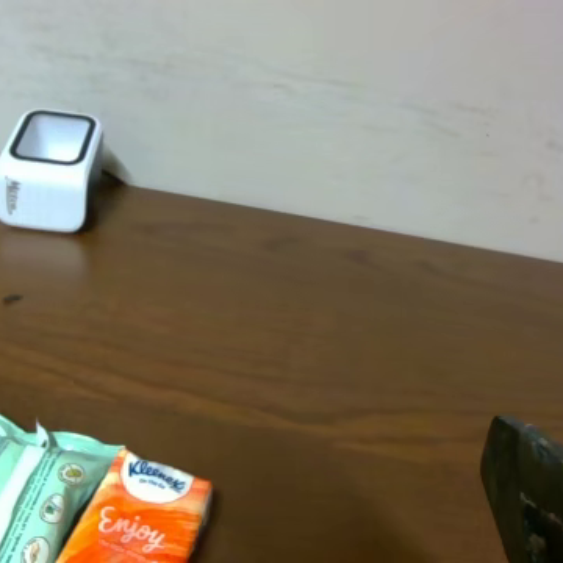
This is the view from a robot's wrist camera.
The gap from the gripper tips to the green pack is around one hundred seventy-six millimetres.
